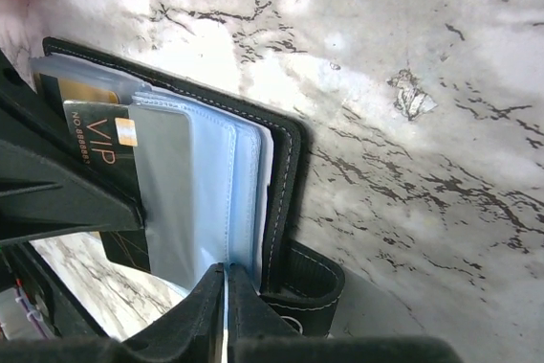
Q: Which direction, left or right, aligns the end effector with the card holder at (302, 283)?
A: right
